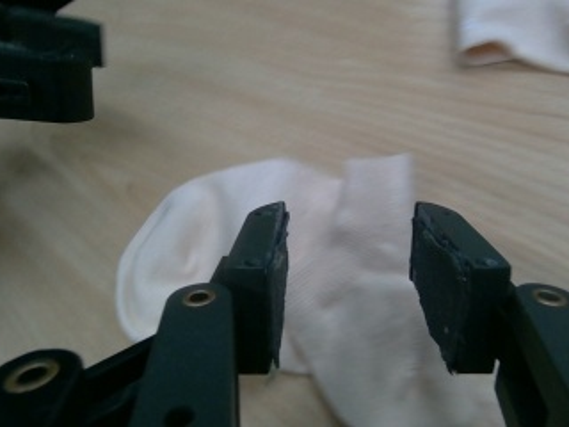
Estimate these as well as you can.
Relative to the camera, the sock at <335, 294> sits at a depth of one hundred forty-one millimetres.
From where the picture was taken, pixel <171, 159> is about two hundred thirteen millimetres away.
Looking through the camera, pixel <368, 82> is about two hundred four millimetres away.
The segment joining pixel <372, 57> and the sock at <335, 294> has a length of one hundred forty-three millimetres.
